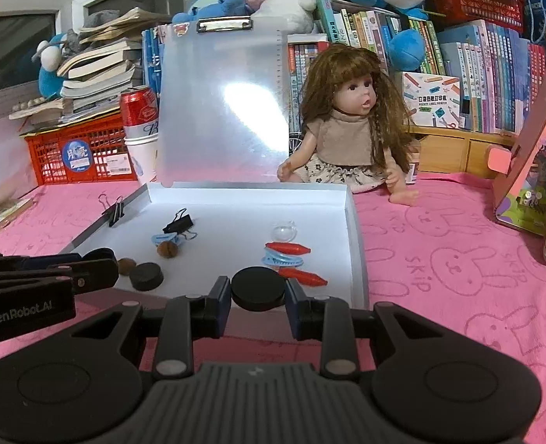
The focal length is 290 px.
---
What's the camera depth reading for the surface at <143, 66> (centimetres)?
Looks like 46.0 cm.
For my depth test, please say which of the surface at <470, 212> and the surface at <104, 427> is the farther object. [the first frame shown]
The surface at <470, 212> is more distant.
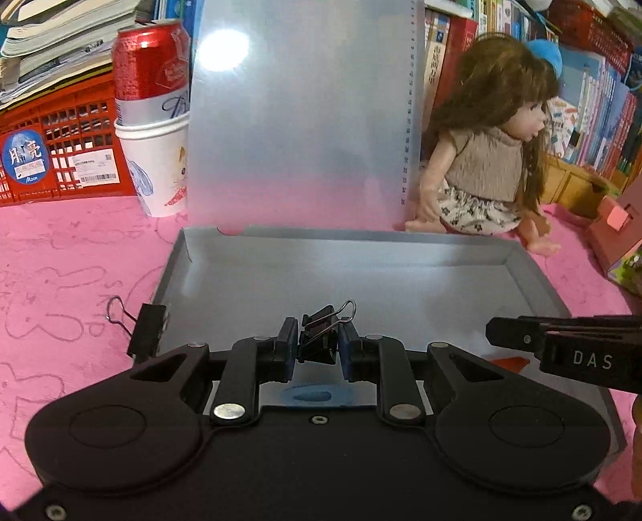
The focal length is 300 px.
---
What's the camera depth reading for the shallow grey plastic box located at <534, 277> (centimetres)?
It's roughly 22.4 cm from the lens.
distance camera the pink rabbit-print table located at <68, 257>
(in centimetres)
Depth: 20.5 cm.
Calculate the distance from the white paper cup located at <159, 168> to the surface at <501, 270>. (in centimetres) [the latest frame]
About 33.2 cm apart.
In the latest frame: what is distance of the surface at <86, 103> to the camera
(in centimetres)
Approximately 21.1 cm.
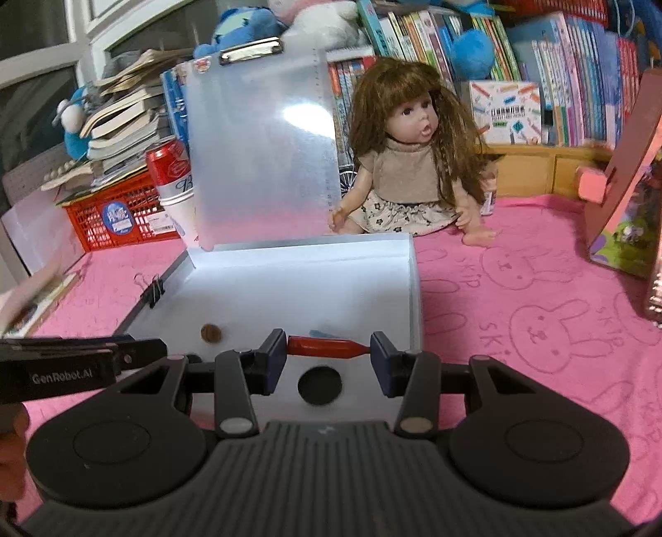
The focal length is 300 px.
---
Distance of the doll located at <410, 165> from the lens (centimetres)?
The camera is 35.8 cm from the doll located at <410, 165>.
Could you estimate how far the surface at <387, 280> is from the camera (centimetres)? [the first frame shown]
It's 25.8 cm away.
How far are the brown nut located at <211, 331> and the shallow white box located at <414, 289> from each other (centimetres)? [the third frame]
Estimated: 19.5 cm.
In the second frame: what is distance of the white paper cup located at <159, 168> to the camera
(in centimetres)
Roughly 22.7 cm from the viewpoint.
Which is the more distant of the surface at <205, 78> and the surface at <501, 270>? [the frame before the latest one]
The surface at <501, 270> is deeper.
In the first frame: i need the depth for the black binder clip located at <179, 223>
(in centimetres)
I'd say 33.6 cm.
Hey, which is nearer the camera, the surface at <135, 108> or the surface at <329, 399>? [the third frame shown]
Going with the surface at <329, 399>.
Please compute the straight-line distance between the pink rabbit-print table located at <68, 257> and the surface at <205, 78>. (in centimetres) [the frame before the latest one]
Roughly 20.4 cm in a straight line.
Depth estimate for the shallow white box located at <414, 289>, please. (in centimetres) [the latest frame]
It's about 26.7 cm away.
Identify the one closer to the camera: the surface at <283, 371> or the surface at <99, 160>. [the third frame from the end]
The surface at <283, 371> is closer to the camera.
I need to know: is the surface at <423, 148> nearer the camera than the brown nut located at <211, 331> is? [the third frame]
no
